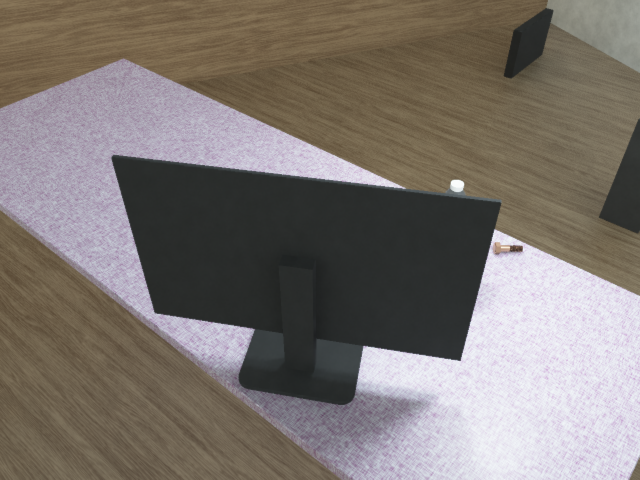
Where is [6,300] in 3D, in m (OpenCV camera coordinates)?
(-1.151, 0.222, 2.178)

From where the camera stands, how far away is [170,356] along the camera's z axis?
1989 millimetres

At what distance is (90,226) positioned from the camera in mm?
1443

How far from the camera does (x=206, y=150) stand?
169.1 centimetres

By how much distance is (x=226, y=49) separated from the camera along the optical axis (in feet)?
11.184

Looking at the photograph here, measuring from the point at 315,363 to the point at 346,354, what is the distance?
0.065m

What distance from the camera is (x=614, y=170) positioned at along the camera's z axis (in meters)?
2.790

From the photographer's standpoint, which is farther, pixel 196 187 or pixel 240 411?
pixel 240 411

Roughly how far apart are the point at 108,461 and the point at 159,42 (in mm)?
2312

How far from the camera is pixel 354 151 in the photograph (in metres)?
2.911

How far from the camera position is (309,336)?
1.044 metres

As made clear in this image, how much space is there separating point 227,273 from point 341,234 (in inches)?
9.07

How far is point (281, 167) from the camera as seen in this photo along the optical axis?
1628 mm

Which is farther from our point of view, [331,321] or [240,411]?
[240,411]

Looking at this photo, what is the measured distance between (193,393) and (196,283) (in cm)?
94.4

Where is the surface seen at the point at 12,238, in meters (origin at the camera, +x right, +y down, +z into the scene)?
(-1.261, -0.006, 2.433)

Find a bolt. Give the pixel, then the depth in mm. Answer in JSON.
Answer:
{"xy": [506, 248], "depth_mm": 1357}

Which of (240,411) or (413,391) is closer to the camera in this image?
(413,391)
